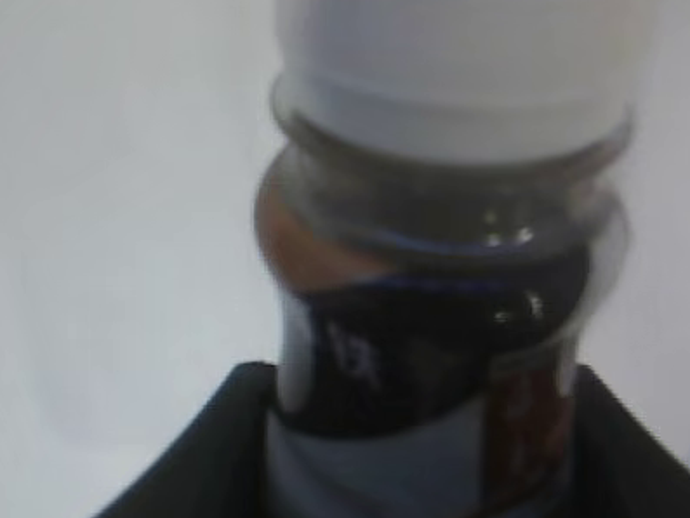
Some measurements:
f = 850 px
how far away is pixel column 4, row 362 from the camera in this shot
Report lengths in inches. 9.6
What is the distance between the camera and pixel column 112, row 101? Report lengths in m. 0.217
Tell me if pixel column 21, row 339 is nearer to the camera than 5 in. No
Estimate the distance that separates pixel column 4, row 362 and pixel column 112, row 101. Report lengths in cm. 8.0
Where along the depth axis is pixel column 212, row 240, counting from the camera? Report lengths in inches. 9.0
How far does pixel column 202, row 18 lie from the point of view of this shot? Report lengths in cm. 20.8
